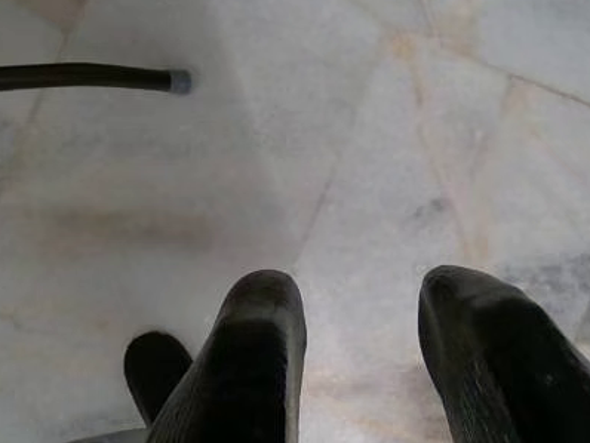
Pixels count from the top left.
Query: What's the straight distance from the surface at x=22, y=222 over to the marble floor @ x=489, y=76 (cm)? Answer in a sentence.
Result: The vector from the surface at x=22, y=222 to the marble floor @ x=489, y=76 has a length of 55.9 centimetres.
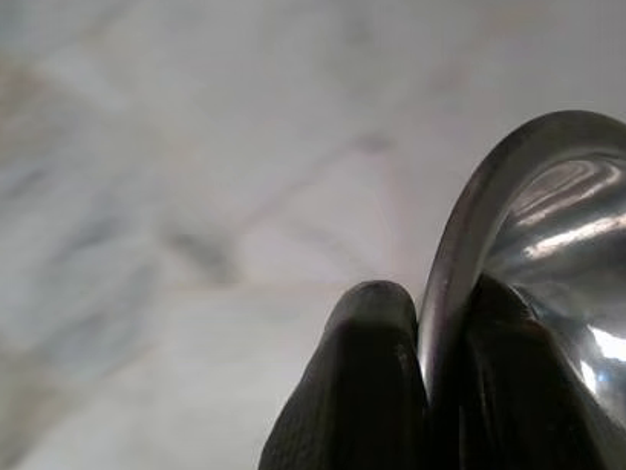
Query: What's the straight distance from the surface at x=251, y=72 over to the surface at x=508, y=299 (cm)? Answer in a sentence.
Result: The vector from the surface at x=251, y=72 to the surface at x=508, y=299 has a length of 76.4 centimetres.
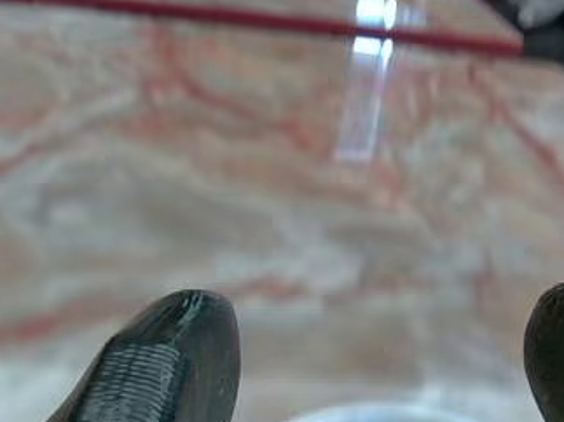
Query: What's the straight distance from the surface at x=49, y=115 over to the marble table @ x=365, y=47 (cm)? Answer in a sentence.
Result: The vector from the surface at x=49, y=115 to the marble table @ x=365, y=47 has a length of 42.7 centimetres.
